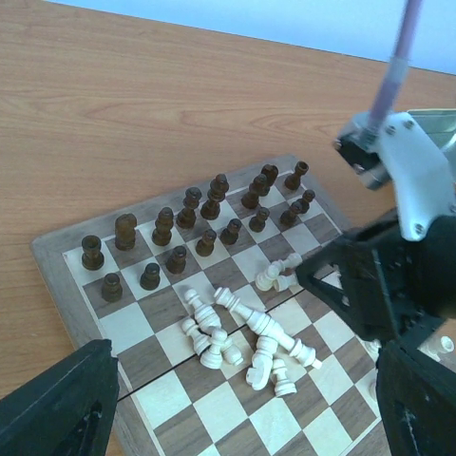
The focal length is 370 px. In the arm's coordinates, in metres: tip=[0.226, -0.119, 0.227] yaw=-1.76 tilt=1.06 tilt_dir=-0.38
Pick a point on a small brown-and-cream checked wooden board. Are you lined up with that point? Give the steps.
Small brown-and-cream checked wooden board: pixel (181, 408)
Where the gripper would land if lowered straight down: (159, 434)
Gap right in the picture ≈ 0.014 m
Gap up in the picture ≈ 0.018 m
Picture right, in the arm's axes = (cos(yaw), sin(yaw)) = (cos(-1.76), sin(-1.76)) = (-0.188, -0.982)
Picture up, in the arm's axes = (-sin(yaw), cos(yaw)) = (0.982, -0.188)
Move = gap right × picture right + gap up × picture up = 0.014 × (-0.188, -0.982) + 0.018 × (0.982, -0.188) = (0.015, -0.017) m
Target = tip + move = (0.226, -0.119) + (0.015, -0.017) = (0.241, -0.136) m
Length of the move = √(0.015² + (-0.017)²) = 0.023 m
Lined up (within 0.02 m)? 0.023 ≥ 0.02, so no
